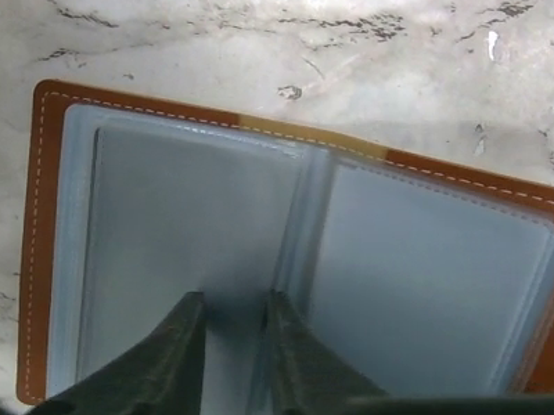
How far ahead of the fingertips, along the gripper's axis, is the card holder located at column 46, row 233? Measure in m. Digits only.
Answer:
0.026
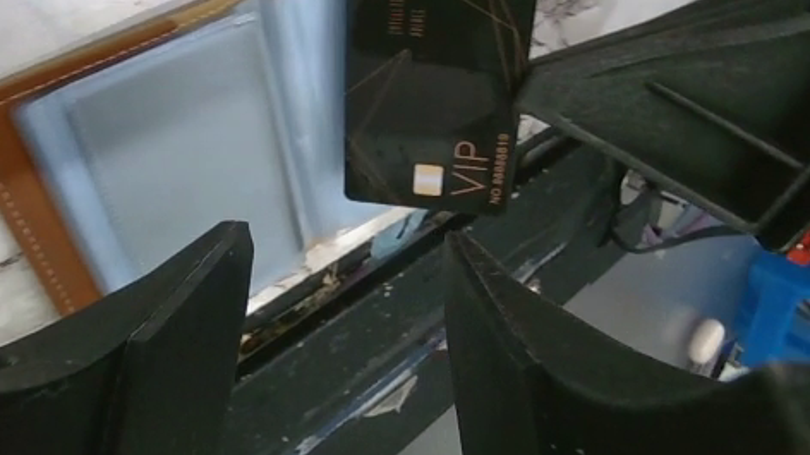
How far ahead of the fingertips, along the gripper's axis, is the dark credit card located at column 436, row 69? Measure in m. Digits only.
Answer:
0.066
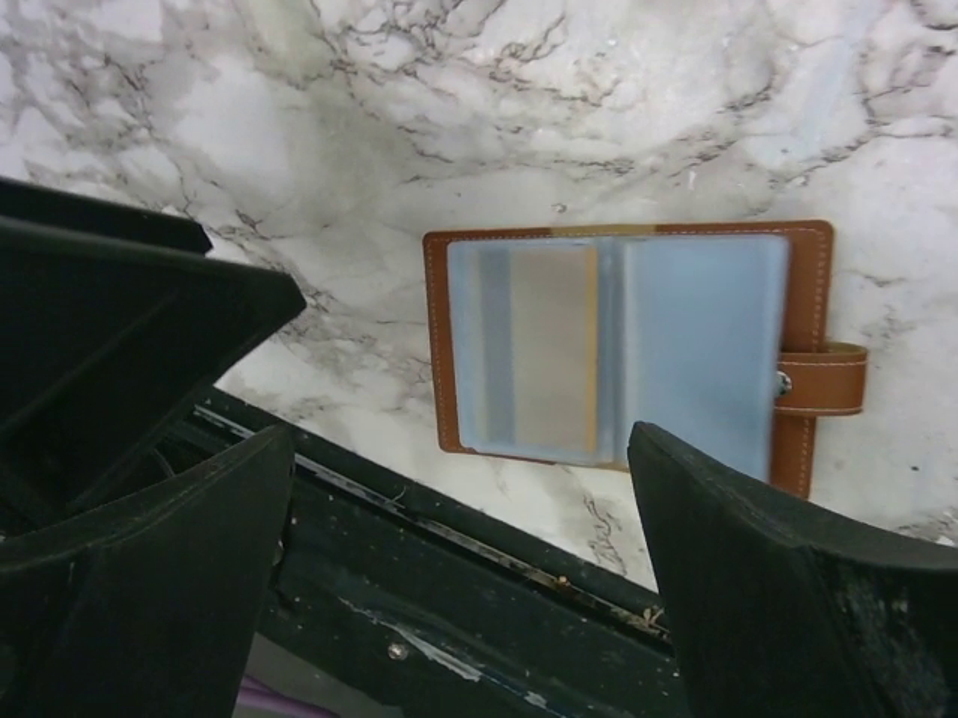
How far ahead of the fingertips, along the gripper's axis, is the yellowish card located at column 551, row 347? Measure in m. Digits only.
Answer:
0.078
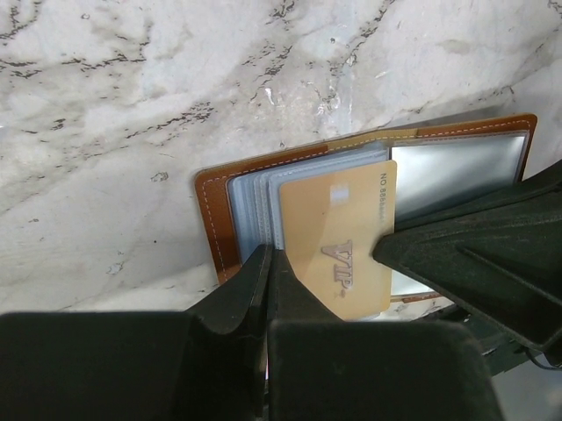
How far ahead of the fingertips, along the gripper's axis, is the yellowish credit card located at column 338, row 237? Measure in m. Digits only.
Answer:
0.011
